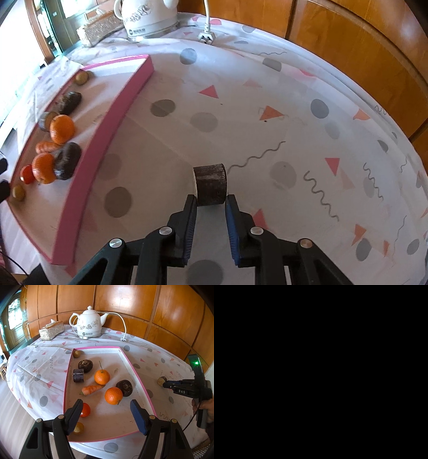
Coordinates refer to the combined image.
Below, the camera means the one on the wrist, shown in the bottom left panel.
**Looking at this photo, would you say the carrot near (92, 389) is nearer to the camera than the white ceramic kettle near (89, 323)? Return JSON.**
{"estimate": true}

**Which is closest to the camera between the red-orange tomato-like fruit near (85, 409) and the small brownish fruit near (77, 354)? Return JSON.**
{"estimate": "red-orange tomato-like fruit"}

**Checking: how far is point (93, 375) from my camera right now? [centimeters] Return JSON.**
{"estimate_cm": 24.2}

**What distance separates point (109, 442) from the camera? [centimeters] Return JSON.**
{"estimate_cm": 13.4}

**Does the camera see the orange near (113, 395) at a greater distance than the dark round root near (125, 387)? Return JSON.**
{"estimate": false}

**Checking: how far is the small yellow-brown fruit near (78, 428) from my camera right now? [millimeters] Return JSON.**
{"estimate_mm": 123}

